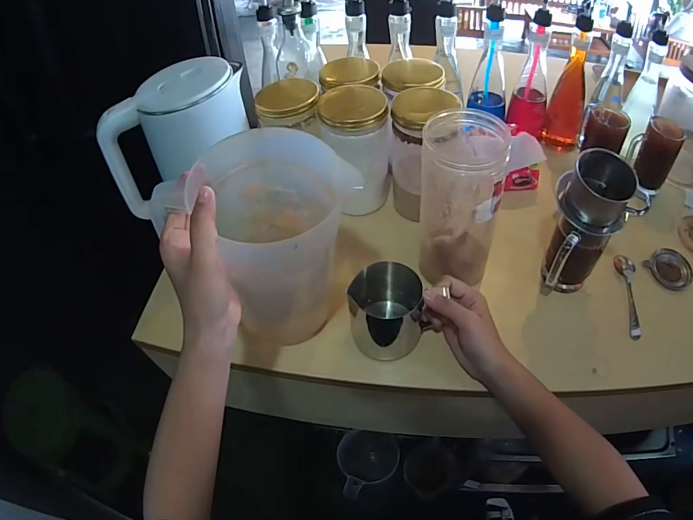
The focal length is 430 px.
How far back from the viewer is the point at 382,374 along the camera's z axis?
0.476 metres

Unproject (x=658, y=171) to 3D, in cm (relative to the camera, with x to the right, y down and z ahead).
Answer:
(51.7, -13.3, 55.6)

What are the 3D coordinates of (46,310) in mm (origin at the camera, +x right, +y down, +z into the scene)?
(-823, 163, 952)

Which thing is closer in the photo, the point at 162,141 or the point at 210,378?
the point at 210,378

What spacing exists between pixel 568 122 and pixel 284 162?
519 millimetres

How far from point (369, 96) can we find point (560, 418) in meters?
0.424

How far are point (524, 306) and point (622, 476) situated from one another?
251mm

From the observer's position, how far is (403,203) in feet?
2.018

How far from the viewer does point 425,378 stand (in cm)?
46.7

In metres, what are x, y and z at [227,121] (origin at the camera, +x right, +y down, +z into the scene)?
(-0.150, -0.168, 0.493)

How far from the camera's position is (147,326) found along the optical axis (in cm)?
51.6

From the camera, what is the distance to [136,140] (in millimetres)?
478

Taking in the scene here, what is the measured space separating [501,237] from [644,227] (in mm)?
246

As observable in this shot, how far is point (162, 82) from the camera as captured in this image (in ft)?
1.514

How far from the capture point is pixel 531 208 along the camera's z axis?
59.1 cm

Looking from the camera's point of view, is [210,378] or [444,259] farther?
[444,259]

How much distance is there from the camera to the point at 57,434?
1008 mm

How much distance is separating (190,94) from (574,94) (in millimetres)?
608

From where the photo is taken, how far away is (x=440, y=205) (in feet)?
1.369

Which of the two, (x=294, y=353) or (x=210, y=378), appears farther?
(x=294, y=353)

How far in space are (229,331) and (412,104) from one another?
357 mm
